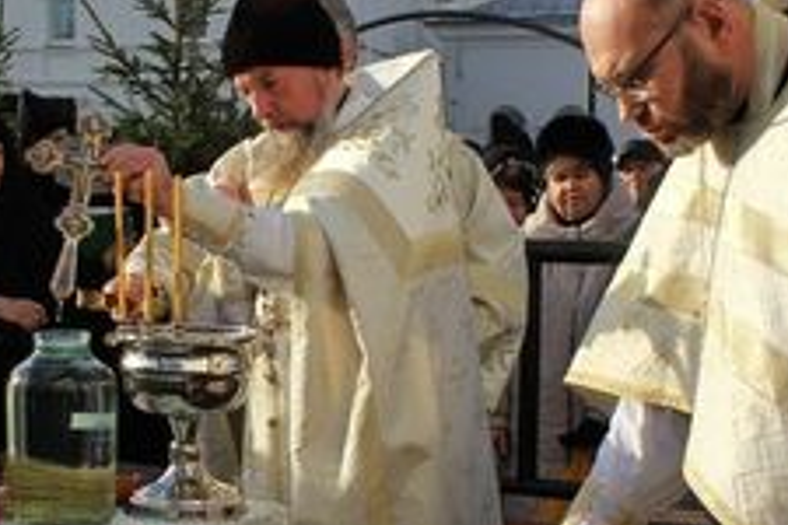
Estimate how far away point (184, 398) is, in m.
3.18
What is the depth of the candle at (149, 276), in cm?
328.6
